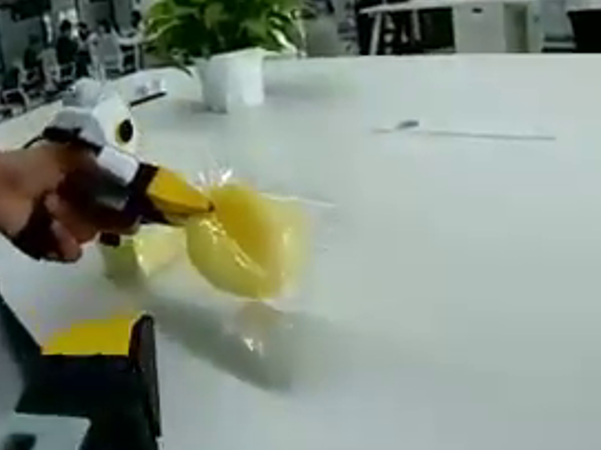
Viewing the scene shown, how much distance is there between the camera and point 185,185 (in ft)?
1.136

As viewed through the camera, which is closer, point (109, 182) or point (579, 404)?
point (579, 404)

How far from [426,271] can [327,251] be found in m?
0.100

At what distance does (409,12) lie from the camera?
356.7 centimetres

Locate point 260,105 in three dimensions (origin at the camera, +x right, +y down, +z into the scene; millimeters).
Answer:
(-93, -257, 1008)

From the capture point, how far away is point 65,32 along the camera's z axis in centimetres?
544.9

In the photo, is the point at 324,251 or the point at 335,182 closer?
the point at 324,251

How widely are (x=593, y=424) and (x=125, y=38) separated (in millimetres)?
6475

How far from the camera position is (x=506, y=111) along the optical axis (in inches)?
26.31

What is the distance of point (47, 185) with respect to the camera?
352 millimetres

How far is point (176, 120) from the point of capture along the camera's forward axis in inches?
40.12

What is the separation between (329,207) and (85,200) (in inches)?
10.40

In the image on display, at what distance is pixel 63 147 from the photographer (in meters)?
0.358

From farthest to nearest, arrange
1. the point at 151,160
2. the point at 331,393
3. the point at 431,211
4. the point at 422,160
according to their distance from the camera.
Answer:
the point at 151,160
the point at 422,160
the point at 431,211
the point at 331,393

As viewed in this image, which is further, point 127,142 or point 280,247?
point 127,142

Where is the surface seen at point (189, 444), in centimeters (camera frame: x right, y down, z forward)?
(-7.8, 14.1, 27.2)

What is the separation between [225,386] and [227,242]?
10.1 centimetres

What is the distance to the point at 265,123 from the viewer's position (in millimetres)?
864

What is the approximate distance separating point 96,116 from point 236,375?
0.241 meters

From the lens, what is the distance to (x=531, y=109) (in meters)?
0.653

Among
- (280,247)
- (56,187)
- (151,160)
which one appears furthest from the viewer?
(151,160)

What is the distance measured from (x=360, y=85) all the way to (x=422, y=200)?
60.2 centimetres

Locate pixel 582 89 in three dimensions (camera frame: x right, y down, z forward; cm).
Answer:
(49.6, -23.0, 69.5)
